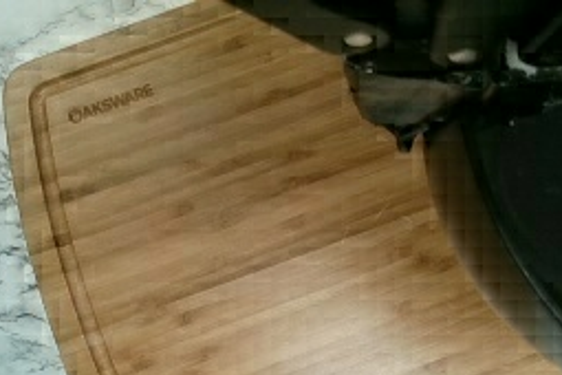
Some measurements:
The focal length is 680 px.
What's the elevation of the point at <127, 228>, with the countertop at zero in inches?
Approximately 0.7 in.
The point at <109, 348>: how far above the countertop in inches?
Approximately 0.7 in.
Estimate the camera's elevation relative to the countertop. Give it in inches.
Approximately 15.6 in.
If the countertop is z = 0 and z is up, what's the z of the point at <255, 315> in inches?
Approximately 0.7 in.
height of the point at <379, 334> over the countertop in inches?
Approximately 0.7 in.
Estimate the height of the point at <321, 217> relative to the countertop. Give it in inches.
Approximately 0.7 in.
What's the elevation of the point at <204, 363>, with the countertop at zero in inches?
Approximately 0.7 in.
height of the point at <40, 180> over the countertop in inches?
Approximately 0.7 in.
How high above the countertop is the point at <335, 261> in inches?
Approximately 0.7 in.
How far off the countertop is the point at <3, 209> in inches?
Approximately 0.0 in.
